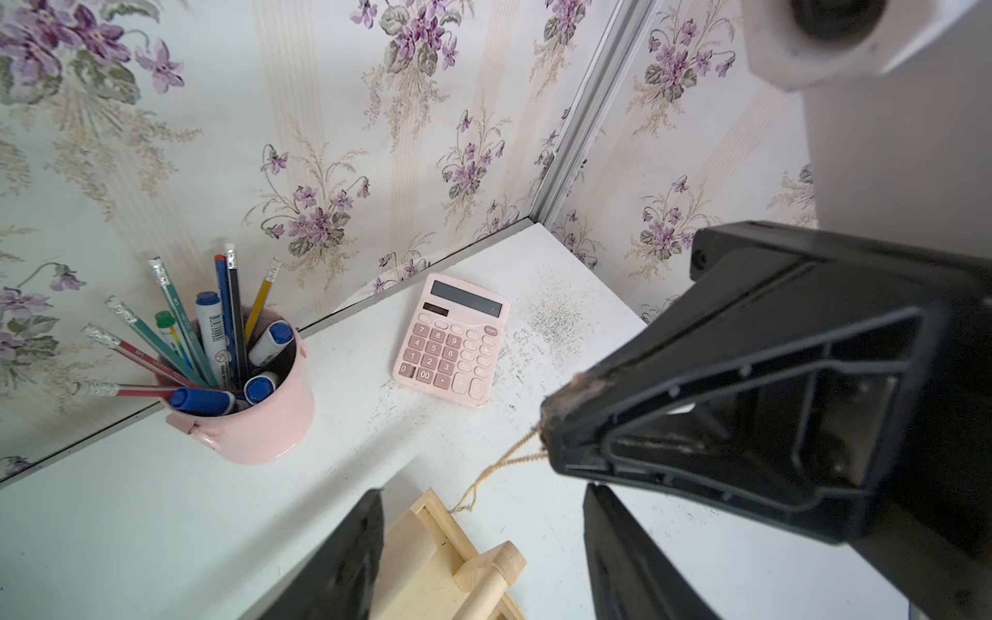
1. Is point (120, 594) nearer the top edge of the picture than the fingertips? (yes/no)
No.
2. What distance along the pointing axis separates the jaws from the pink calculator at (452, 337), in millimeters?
317 mm in the pointing direction.
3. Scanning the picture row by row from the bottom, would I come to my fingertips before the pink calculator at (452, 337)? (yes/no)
Yes.
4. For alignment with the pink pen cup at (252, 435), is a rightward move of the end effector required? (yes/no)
No
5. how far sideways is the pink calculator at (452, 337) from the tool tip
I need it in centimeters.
Just about 4.7 cm to the left.
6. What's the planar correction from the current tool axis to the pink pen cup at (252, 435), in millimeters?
Move the gripper 191 mm to the left and 126 mm down.
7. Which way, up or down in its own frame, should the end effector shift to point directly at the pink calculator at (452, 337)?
You'd move down.
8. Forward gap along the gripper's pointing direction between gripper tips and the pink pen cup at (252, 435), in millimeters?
144 mm ahead.
